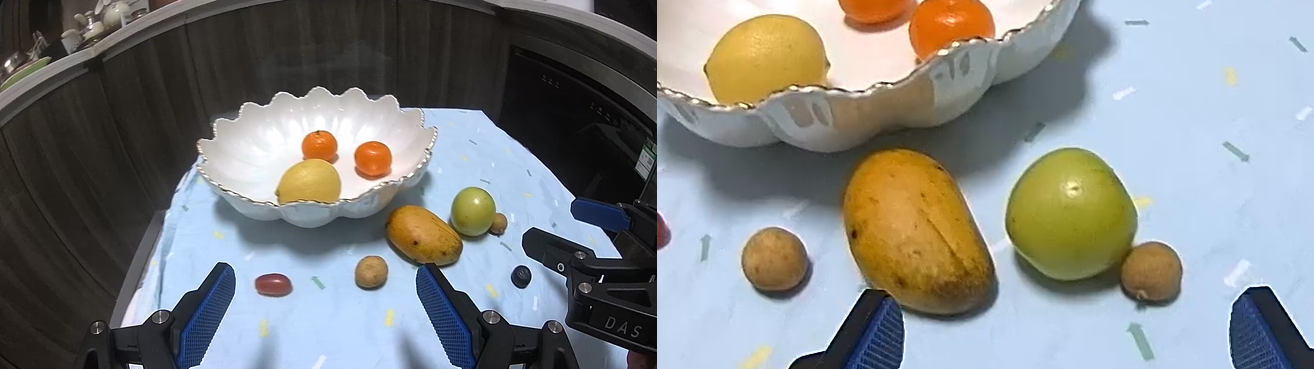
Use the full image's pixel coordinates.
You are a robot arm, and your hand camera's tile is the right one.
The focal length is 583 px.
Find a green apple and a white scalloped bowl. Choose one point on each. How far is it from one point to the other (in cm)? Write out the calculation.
Green apple: pixel (1069, 212), depth ~ 19.7 cm
White scalloped bowl: pixel (1020, 60), depth ~ 26.1 cm
Gap across the image ~ 6.5 cm
Depth gap = 26.1 - 19.7 = 6.4 cm
Distance = sqrt(gap across the image**2 + depth gap**2) = sqrt(6.5**2 + 6.4**2) = 9.1 cm
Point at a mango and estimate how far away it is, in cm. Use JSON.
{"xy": [917, 231], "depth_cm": 20.1}
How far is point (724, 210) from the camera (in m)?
0.239
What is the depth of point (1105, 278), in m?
0.220
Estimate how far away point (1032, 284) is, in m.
0.219
